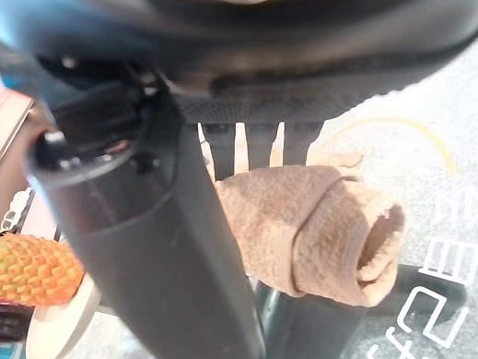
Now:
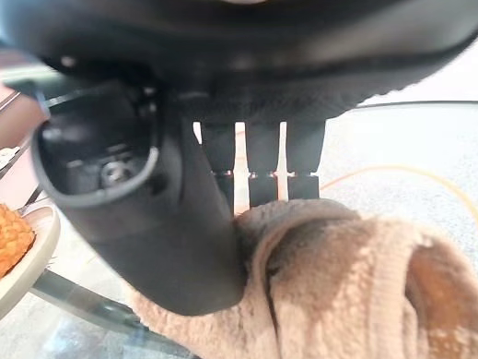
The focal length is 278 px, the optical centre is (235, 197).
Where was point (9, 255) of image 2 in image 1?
[72, 279]
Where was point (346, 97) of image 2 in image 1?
on the gripper
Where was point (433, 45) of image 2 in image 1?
on the gripper
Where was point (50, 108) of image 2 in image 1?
on the gripper
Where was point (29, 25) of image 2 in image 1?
on the gripper
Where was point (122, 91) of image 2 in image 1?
on the gripper
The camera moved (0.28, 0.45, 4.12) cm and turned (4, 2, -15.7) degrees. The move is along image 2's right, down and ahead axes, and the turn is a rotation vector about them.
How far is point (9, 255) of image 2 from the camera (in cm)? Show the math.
Same point in image 1: (72, 279)
Lens distortion: small
Without the rotation = (72, 279) rotated by (-4, -2, 15.7) degrees = (36, 251)
Parallax in x = 36 - 9 = 27 px
Pixels from centre = 36 - 235 = -199 px
Depth = (focal length * move right - pixels from centre * move ahead) / parallax = (278 * 0.28 - (-199) * 4.12) / 27 = (77.84 - (-819.88)) / 27 = 897.72 / 27 = 33.2 cm
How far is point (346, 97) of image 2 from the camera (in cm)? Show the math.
Same point in image 1: it moves with the camera, so can't triangulate
Depth: about 6.4 cm
